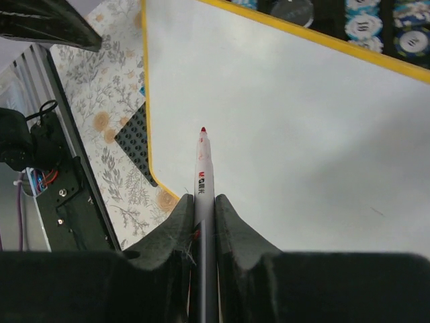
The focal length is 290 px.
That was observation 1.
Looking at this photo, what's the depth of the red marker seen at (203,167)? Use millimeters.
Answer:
151 mm
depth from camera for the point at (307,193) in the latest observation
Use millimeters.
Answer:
268 mm
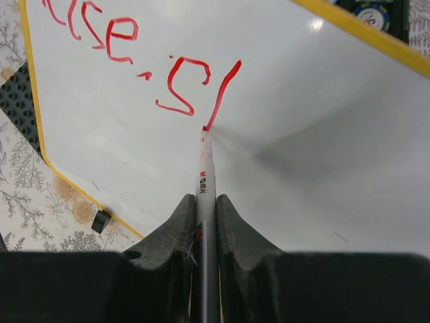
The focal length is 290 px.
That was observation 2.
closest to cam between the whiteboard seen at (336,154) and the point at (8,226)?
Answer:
the whiteboard seen at (336,154)
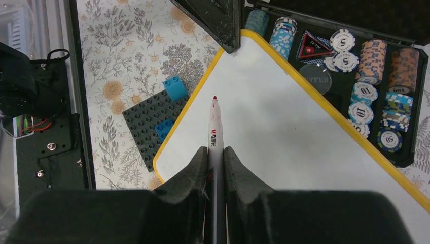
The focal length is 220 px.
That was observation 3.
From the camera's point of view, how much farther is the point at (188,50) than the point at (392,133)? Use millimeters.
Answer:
106 mm
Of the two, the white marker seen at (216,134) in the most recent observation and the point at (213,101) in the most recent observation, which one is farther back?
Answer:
the point at (213,101) in the most recent observation
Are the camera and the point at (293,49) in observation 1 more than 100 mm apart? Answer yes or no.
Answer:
yes
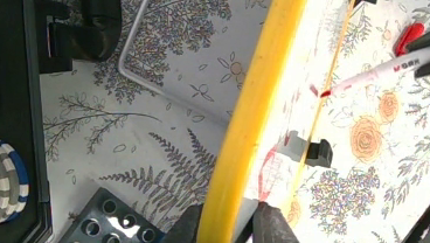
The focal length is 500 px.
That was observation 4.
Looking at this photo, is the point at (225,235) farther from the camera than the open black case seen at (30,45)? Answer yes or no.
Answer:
no
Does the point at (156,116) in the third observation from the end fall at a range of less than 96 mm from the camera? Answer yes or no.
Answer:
no
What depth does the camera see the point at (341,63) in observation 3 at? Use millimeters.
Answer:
372 mm
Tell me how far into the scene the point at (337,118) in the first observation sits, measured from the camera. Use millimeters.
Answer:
215 mm
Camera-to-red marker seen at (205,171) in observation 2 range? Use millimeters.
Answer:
149 mm
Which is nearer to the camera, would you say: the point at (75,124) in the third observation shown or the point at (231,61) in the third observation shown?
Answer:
the point at (231,61) in the third observation shown
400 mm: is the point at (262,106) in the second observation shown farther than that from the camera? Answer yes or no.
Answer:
no
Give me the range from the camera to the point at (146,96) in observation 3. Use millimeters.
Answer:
433 mm
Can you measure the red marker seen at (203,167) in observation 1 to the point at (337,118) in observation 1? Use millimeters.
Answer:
121 mm
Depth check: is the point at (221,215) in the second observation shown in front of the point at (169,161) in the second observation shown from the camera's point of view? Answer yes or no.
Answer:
yes
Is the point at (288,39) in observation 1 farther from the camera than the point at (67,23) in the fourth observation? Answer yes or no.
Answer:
no
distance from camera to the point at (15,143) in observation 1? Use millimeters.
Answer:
454 mm
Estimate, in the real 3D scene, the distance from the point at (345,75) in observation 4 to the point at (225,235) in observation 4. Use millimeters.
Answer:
349 mm
